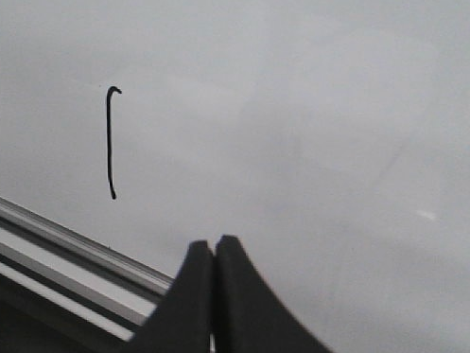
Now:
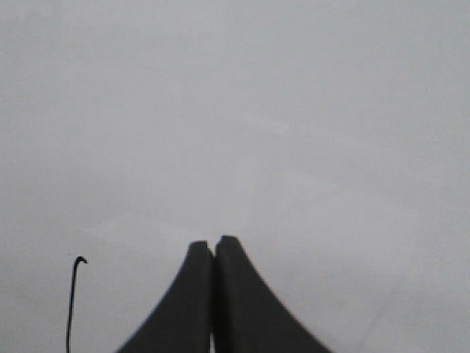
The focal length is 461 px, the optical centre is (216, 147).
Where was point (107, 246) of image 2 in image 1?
[144, 71]
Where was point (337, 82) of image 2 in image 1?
out of view
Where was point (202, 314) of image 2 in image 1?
on the gripper
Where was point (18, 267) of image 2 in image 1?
[43, 107]
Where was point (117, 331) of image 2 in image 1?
[163, 160]
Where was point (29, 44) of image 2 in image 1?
out of view
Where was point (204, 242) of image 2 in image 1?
on the gripper
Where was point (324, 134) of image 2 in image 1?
out of view
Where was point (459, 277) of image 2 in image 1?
out of view
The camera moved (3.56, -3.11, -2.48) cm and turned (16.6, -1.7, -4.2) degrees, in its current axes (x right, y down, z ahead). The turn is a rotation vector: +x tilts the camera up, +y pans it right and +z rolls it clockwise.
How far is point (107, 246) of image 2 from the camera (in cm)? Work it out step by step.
Match in image 1: (144, 71)
Lens distortion: small
With the camera's turn undone = (144, 71) rotated by (-16.6, 1.7, 4.2) degrees = (159, 201)
Parallax in x = 159 - 107 = 52 px
Pixels from centre = 159 - 216 = -57 px
Depth = (focal length × move right - pixels from centre × move ahead) / parallax = (461 × 3.56 - (-57) × (-2.48)) / 52 = (1641.16 - 141.36) / 52 = 1499.8 / 52 = 28.8 cm
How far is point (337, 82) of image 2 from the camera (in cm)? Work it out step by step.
Match in image 1: out of view, so can't triangulate
Depth by eye ≈ 21.1 cm
